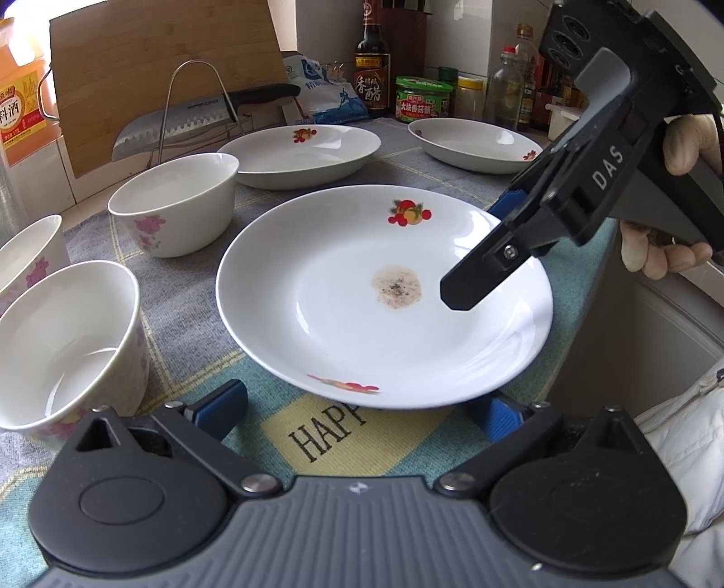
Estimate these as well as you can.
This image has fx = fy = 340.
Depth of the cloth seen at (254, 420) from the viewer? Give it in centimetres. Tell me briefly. Roughly 14 cm from the viewpoint.
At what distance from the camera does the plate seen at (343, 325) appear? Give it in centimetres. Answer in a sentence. It's 18 cm away.
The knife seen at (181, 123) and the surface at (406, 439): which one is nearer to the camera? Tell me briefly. The surface at (406, 439), it seems.
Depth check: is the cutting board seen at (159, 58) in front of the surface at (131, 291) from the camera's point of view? no
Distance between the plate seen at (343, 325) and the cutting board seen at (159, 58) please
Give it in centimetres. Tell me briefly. ~44 cm
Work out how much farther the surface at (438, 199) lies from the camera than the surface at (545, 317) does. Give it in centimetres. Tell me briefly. 9 cm behind.
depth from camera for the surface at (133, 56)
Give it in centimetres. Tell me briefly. Looks like 27 cm.
